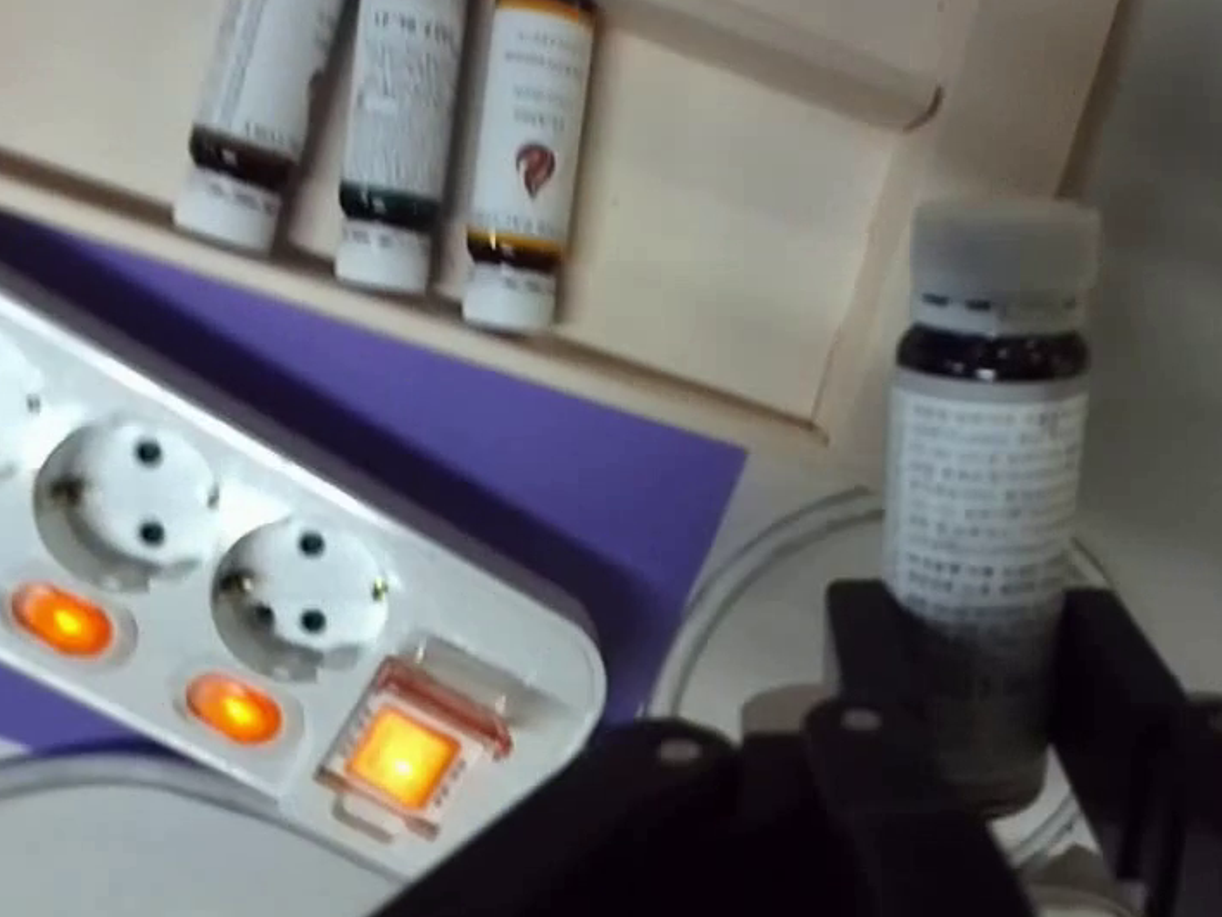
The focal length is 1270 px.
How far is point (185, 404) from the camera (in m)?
0.280
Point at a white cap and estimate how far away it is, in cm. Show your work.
Position in the image: (510, 301)
Opposite edges: (463, 294), (555, 304)
Span in the image = √((555 - 463)² + (304 - 294)²) = 93 px
Real span ≈ 2.2 cm
Depth = focal length × real span / span in the image = 1270 × 2.2 / 93 = 30.0 cm
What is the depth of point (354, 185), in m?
0.295
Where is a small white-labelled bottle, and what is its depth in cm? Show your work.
Position in the image: (541, 16)
Opposite edges: (476, 153), (578, 166)
Span in the image = √((578 - 476)² + (166 - 153)²) = 103 px
Real span ≈ 2.4 cm
Depth = focal length × real span / span in the image = 1270 × 2.4 / 103 = 29.6 cm
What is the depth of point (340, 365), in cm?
32.1
